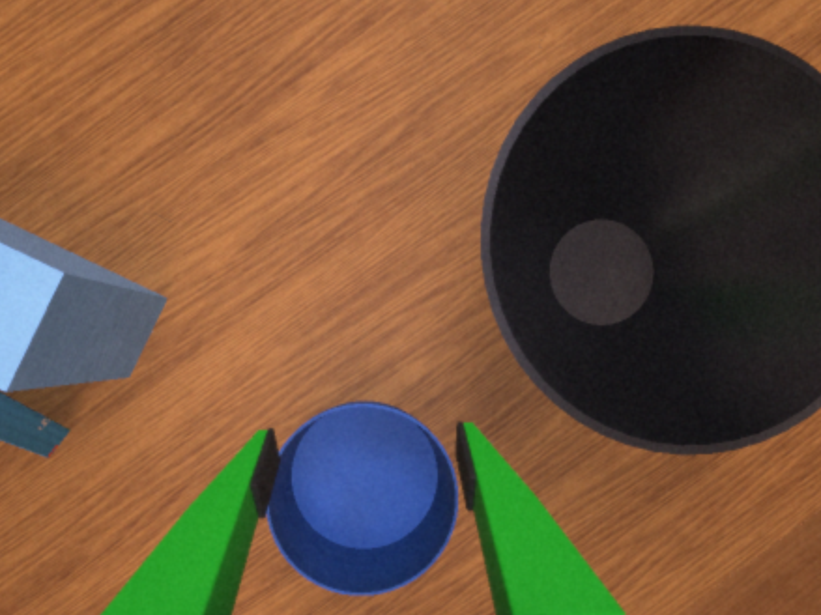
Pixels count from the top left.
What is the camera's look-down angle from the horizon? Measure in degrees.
~83 deg
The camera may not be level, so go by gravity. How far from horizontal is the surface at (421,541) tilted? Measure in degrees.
~85 deg
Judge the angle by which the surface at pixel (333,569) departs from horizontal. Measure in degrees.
~86 deg
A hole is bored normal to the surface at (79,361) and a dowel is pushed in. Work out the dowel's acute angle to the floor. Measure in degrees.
~0 deg
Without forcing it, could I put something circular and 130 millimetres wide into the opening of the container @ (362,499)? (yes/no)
no
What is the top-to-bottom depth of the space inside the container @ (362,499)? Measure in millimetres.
~38 millimetres
